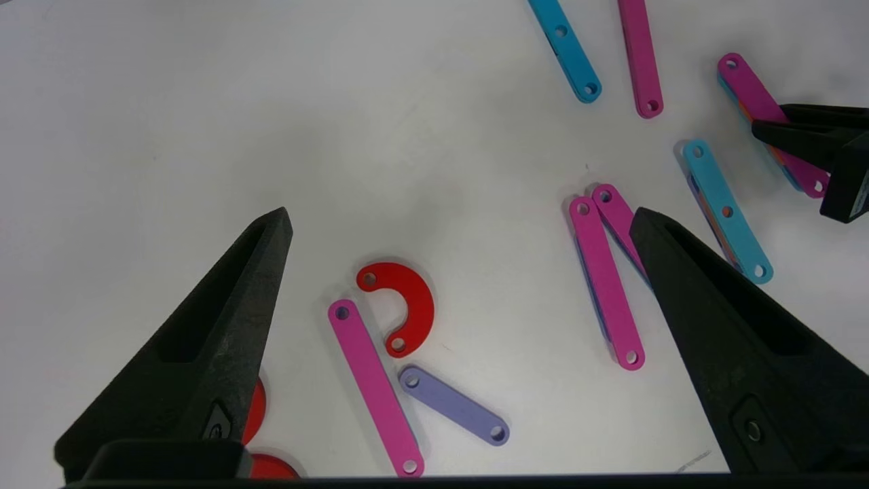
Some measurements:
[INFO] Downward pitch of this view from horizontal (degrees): 83
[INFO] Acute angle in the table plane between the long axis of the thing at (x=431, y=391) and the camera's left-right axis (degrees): 32
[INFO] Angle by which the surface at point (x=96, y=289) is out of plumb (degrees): 90
